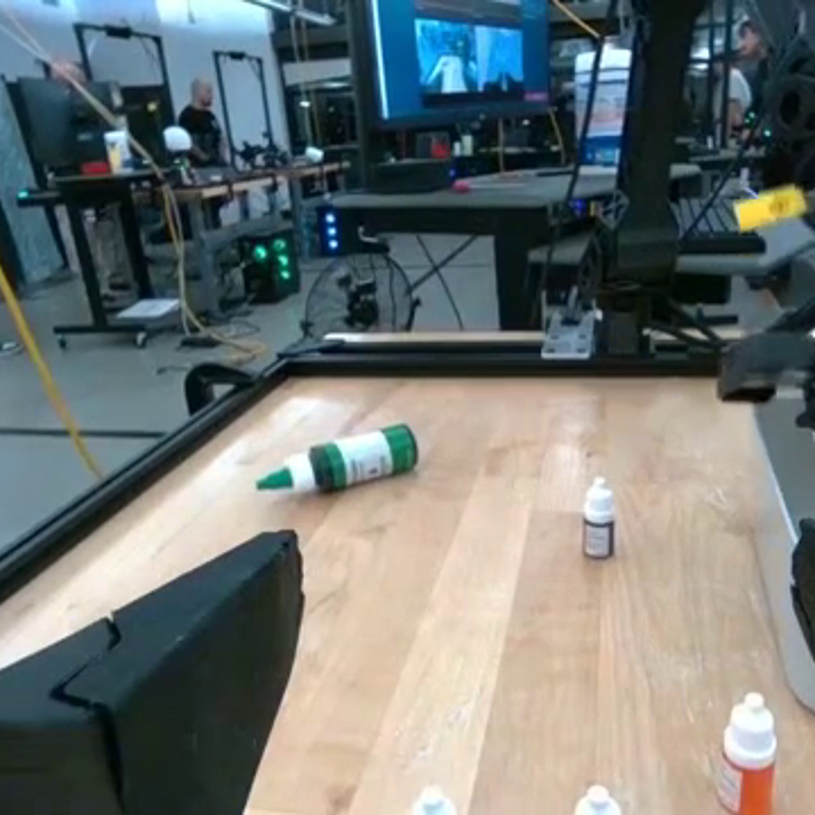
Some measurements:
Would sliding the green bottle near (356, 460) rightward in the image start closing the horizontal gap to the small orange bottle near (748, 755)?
yes
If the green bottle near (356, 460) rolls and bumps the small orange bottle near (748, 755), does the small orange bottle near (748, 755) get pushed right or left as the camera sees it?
right
